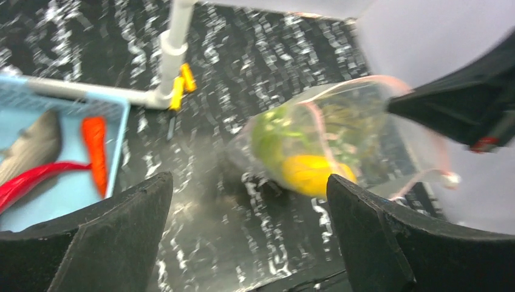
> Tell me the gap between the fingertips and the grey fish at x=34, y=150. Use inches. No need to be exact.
16 in
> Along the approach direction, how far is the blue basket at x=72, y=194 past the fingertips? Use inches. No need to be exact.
5 in
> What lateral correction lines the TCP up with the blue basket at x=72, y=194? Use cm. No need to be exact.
29 cm to the left
